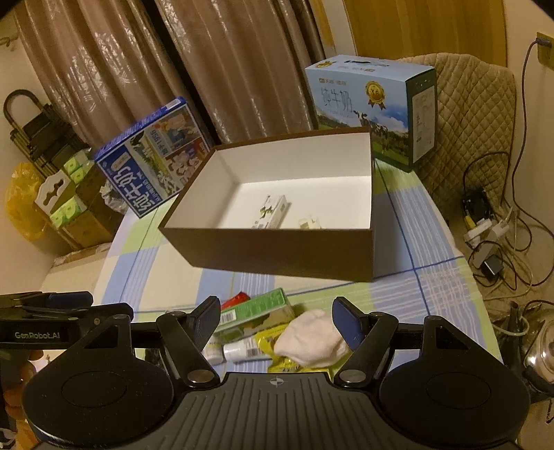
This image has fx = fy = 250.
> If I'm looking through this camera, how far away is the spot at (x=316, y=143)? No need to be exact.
Roughly 47 cm.
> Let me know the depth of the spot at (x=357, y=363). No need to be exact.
It's roughly 6 cm from the lens.
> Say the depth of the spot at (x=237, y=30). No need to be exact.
Its depth is about 104 cm.
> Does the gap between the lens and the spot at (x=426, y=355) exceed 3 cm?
yes
